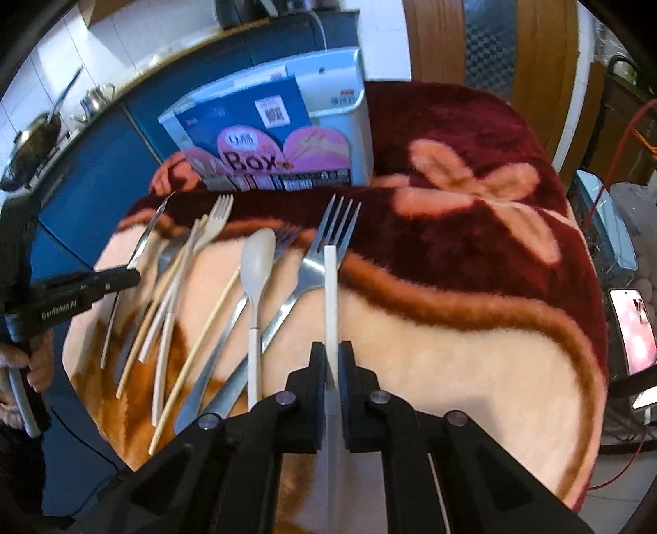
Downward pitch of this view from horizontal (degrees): 56
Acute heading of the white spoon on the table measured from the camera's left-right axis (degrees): 89
